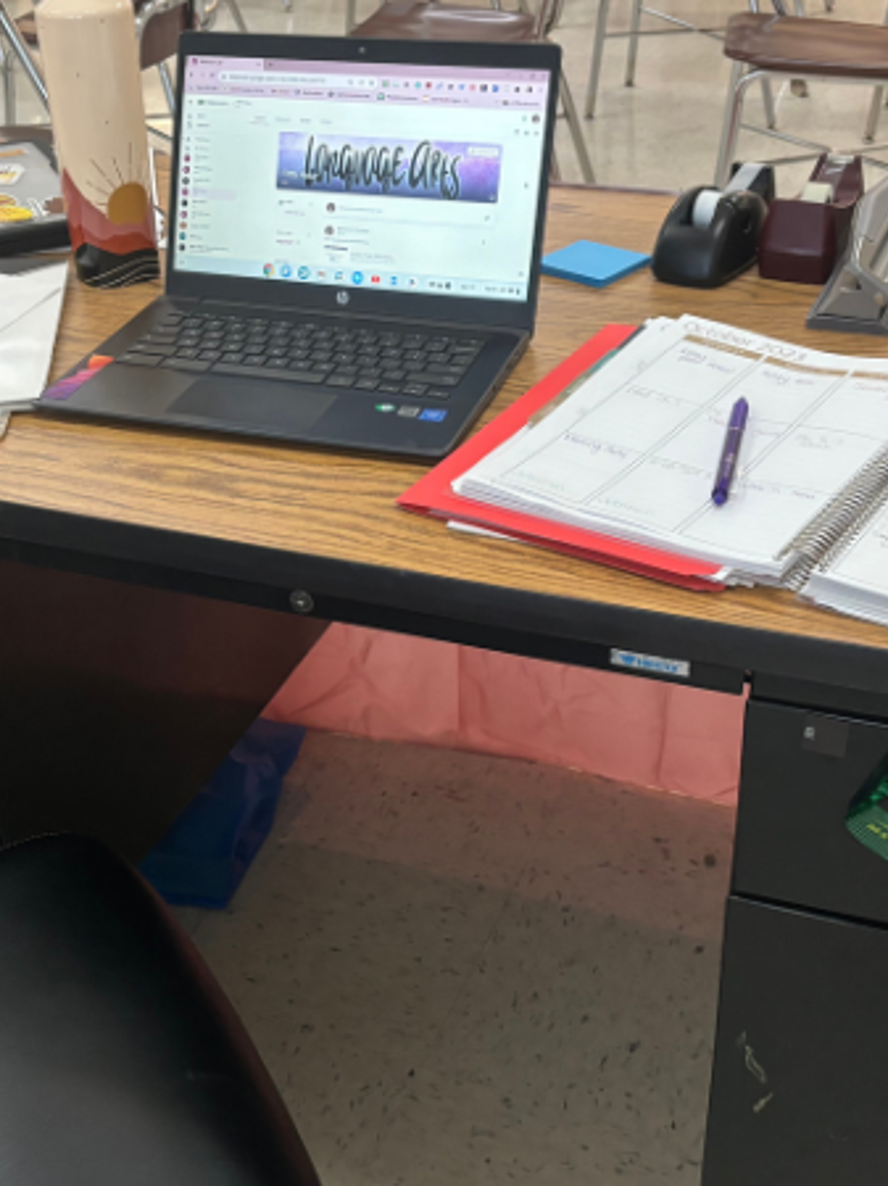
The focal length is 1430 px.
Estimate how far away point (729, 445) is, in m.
0.860
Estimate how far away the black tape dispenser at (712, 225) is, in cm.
120.7
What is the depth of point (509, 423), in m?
0.885
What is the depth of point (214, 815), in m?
1.659
